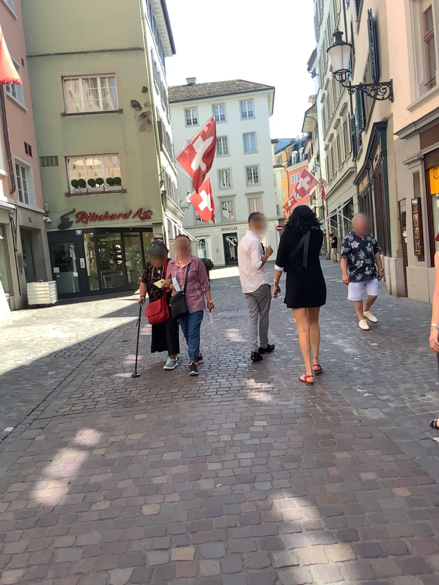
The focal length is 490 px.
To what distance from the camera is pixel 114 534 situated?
7.67ft

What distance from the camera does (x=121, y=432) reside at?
3693 millimetres

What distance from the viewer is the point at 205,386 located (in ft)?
15.4

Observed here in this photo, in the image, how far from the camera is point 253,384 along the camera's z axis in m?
4.66

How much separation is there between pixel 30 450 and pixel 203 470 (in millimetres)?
1409

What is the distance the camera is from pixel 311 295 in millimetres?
4617

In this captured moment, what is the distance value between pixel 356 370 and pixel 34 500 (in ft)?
10.6

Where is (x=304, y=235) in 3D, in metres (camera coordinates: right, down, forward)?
(0.79, -0.52, 4.60)

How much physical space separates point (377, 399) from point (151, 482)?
82.0 inches

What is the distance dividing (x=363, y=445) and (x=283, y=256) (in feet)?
6.83

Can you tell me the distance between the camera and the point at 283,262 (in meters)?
4.71

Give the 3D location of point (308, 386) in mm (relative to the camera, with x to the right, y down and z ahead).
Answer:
(817, 883, 4496)

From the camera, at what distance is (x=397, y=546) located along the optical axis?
6.93 ft

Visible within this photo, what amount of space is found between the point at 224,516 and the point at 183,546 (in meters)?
0.29

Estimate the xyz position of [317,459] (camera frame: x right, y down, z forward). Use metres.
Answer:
(0.60, 1.04, 2.99)

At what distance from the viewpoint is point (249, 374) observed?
16.3 feet

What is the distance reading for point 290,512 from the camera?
2416 millimetres
